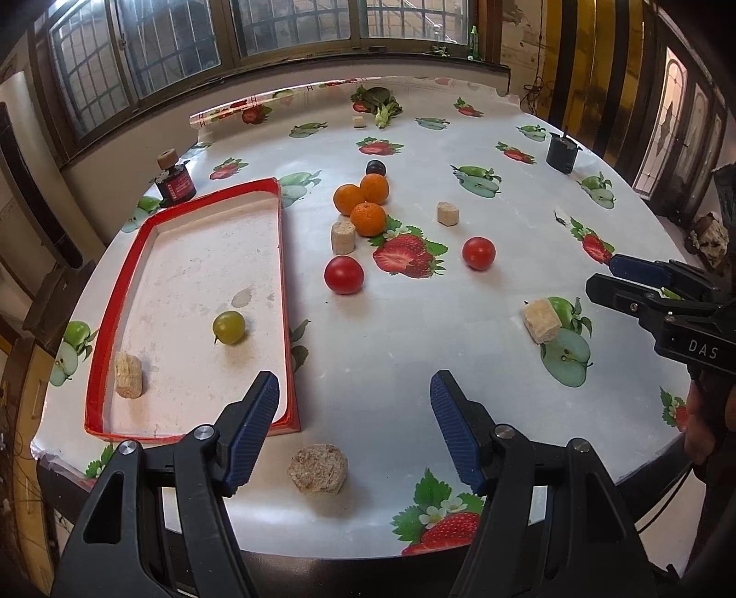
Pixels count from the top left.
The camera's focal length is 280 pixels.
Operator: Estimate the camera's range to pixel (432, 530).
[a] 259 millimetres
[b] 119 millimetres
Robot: b
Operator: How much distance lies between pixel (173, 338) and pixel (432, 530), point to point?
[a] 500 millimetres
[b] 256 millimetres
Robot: b
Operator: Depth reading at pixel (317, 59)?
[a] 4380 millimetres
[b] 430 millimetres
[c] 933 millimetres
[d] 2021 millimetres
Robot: c
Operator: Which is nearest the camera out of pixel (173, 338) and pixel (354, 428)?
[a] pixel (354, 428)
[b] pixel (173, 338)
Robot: a
